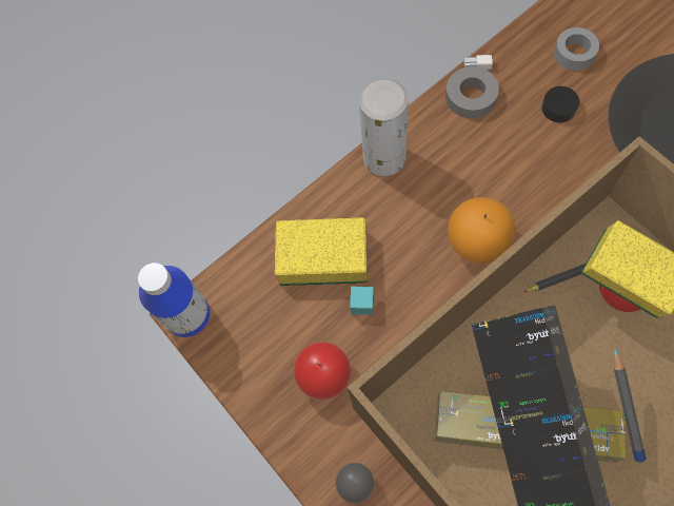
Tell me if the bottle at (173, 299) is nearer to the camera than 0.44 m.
no

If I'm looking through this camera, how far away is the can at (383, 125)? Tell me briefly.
Roughly 0.766 m.

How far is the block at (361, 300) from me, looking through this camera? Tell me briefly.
0.792 m or so.

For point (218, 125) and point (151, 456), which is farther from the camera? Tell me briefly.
Farther: point (218, 125)

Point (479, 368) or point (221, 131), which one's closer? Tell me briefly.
Point (479, 368), it seems.

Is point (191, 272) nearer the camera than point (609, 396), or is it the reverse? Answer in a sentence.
Pretty sure it's point (609, 396).

